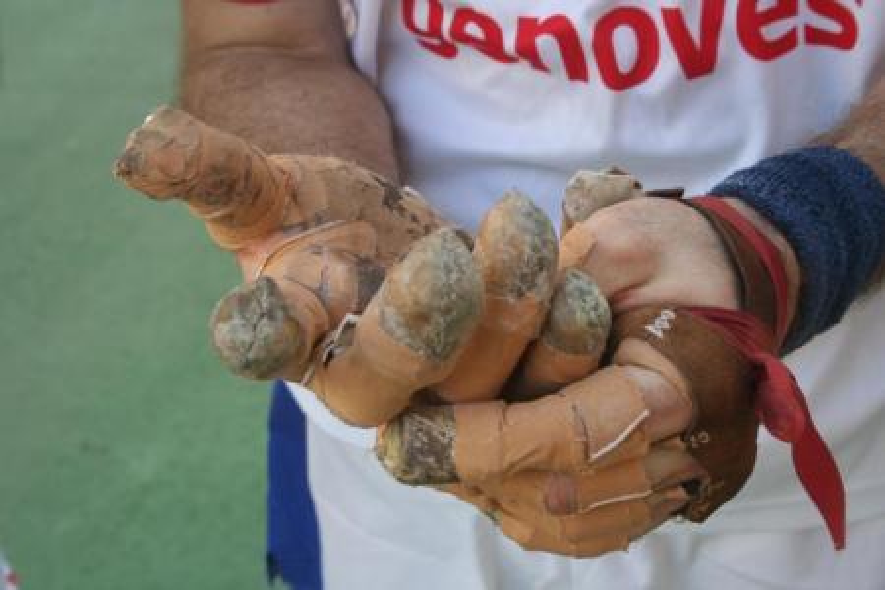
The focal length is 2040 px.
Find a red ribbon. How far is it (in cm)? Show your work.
Location: (777, 378)
Endpoints: (710, 197), (840, 547)
Size in pixels = sqrt((840 - 710)^2 + (547 - 197)^2) = 373 px
Real size ≈ 15.5 cm
Distance from the camera = focal length * real size / size in pixels = 2040 * 15.5 / 373 = 84.8 cm
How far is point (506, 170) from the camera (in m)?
1.065
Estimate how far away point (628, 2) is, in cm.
98.8
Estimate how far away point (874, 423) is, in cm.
104.5
